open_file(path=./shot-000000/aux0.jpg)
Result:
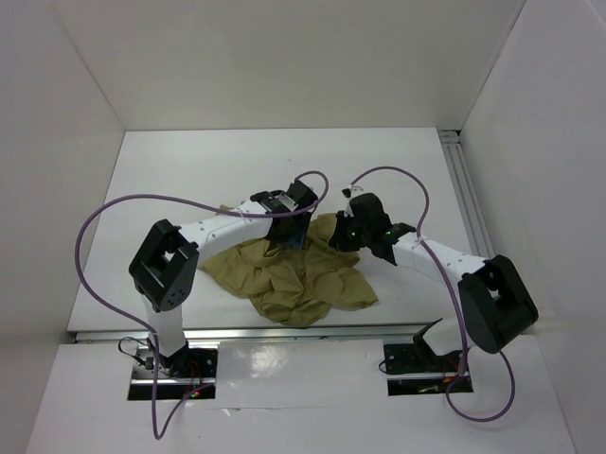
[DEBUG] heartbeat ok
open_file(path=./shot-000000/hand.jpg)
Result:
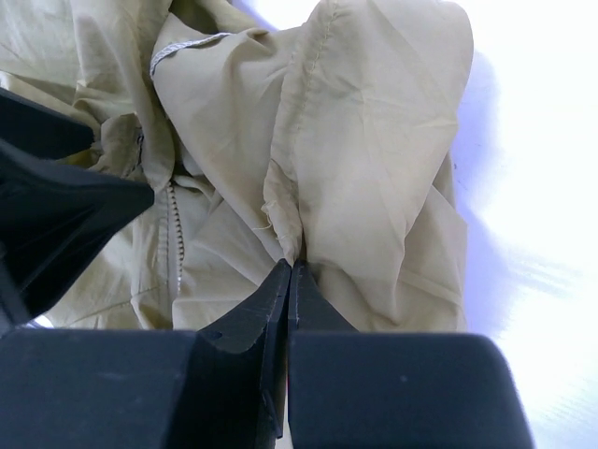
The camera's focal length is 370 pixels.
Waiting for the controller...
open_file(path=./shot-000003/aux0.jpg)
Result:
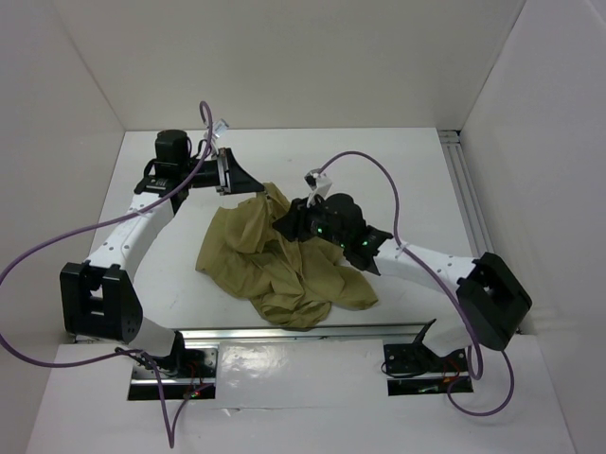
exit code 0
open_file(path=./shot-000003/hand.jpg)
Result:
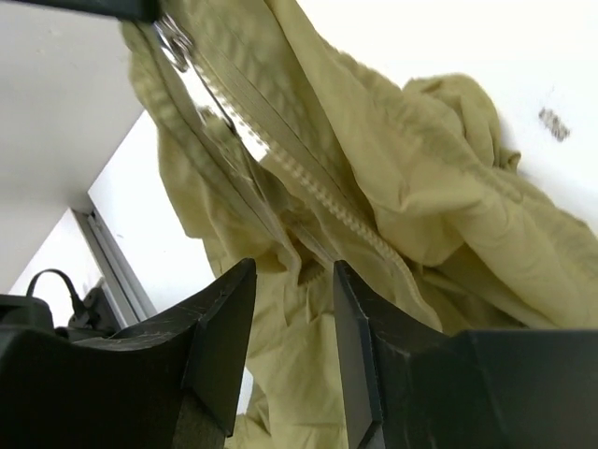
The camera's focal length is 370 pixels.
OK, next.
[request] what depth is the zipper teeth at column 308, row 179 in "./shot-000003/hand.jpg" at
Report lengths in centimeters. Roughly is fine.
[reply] Roughly 12 cm.
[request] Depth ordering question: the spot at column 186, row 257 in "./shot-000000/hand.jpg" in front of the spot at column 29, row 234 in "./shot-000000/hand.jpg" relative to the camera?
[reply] no
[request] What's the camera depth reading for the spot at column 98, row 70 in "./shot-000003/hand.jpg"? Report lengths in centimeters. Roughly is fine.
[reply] 54 cm, roughly.
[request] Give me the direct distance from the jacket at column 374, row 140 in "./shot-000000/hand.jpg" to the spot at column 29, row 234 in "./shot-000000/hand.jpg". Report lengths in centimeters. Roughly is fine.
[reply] Close to 13 cm.
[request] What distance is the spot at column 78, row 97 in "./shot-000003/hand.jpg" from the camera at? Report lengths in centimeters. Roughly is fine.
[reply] Roughly 54 cm from the viewpoint.
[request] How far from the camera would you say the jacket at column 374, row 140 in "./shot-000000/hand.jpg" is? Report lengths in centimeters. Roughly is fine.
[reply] 13 cm from the camera.
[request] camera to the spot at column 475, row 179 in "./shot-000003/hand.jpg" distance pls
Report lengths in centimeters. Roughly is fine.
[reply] I'd estimate 14 cm.
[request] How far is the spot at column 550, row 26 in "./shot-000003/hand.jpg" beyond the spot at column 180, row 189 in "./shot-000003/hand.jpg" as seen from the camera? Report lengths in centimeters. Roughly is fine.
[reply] Roughly 17 cm farther from the camera.
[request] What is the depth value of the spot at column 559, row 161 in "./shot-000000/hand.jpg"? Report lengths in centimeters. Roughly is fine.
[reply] 17 cm from the camera.
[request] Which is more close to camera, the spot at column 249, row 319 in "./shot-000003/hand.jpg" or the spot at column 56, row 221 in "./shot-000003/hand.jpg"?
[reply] The nearer one is the spot at column 249, row 319 in "./shot-000003/hand.jpg".
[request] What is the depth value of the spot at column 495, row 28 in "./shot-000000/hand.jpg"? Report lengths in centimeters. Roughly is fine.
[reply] It's roughly 17 cm from the lens.
